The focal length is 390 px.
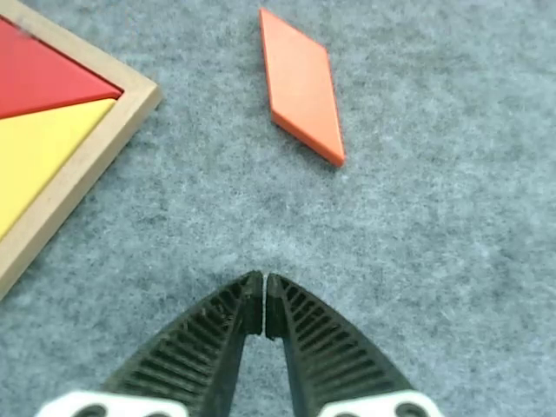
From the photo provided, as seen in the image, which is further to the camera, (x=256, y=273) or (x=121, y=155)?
(x=121, y=155)

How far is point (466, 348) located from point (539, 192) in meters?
0.065

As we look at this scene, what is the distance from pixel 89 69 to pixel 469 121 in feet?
0.508

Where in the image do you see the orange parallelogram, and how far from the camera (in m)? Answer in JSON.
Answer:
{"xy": [301, 82], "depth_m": 0.155}

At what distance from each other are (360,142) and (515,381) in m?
0.101

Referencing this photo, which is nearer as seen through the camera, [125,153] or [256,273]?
[256,273]

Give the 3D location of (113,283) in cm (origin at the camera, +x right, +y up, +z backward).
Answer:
(-6.4, -2.8, -14.5)

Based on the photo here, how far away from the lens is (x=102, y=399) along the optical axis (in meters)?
0.073

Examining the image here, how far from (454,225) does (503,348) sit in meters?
0.045

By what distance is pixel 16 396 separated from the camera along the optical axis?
136 millimetres

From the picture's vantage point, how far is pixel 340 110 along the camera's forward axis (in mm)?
162

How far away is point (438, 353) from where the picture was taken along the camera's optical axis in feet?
0.448

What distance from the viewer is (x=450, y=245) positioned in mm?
145

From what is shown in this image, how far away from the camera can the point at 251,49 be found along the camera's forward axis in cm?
17.0

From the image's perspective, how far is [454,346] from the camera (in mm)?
137

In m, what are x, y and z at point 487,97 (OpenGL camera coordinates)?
(0.082, 0.046, -0.161)

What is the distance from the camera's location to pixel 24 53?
0.159 metres
